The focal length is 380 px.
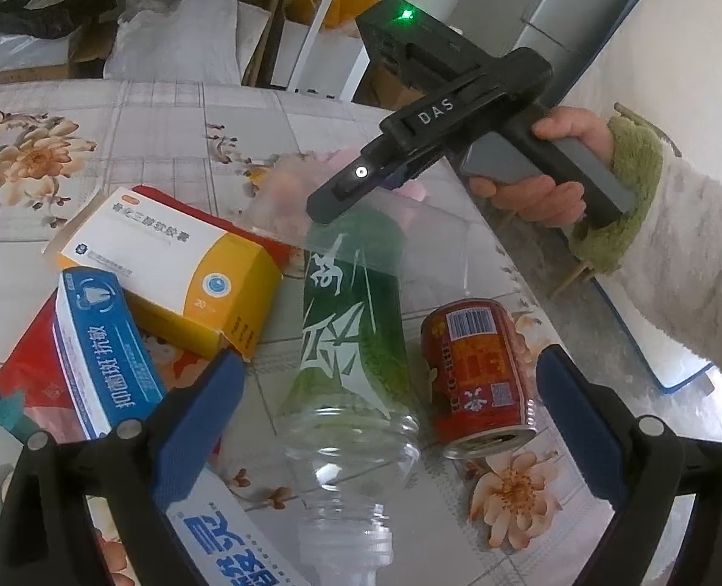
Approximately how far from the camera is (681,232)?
194 millimetres

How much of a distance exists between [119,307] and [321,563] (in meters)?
0.146

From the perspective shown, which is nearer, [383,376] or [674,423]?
[383,376]

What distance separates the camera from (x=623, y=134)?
20.0 cm

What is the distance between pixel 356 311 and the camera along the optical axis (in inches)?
7.52

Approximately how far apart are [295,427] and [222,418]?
0.064 metres

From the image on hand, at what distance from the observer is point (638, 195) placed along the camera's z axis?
0.204 m

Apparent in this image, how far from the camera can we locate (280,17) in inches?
46.78

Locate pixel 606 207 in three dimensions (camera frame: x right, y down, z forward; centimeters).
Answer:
(16.3, -5.4, 20.7)

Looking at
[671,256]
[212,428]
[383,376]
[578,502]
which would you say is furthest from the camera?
[578,502]

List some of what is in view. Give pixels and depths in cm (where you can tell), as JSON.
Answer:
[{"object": "red can", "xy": [475, 367], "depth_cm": 20.7}, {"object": "red packet", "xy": [29, 378]}, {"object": "green-labelled empty bottle", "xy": [352, 348], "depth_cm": 17.5}, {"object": "orange-and-white box", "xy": [176, 262], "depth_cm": 19.8}, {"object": "blue box", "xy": [103, 354], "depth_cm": 13.4}]

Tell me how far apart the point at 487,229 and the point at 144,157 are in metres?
0.379

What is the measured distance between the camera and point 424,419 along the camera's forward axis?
0.240m

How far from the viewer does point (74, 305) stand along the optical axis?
0.138 metres

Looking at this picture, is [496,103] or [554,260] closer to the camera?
[496,103]

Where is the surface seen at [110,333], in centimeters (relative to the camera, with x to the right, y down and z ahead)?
(-11.5, 2.2, 14.4)

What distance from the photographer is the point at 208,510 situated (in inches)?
4.57

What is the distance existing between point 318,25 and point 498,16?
1.037 metres
